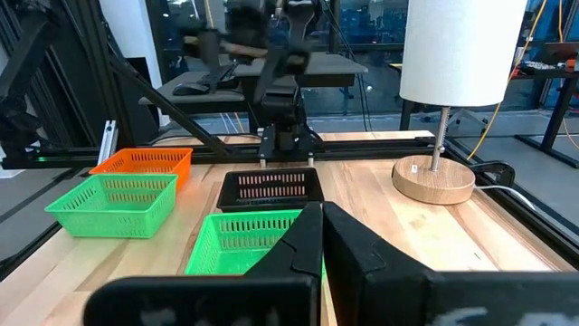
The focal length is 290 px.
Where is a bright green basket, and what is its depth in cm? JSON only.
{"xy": [238, 236], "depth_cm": 39.9}
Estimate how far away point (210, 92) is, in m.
1.03
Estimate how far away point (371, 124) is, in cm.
342.3
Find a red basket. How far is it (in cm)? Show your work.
Location: (167, 161)
Edge pixels: (107, 159), (189, 169)
Apparent size = √((189 − 107)² + (169 − 159)²) = 83 px
True size ≈ 15.6 cm
Depth = focal length × true size / apparent size = 290 × 15.6 / 83 = 54.5 cm
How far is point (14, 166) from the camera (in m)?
0.65
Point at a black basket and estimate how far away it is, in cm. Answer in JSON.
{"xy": [268, 189], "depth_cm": 51.7}
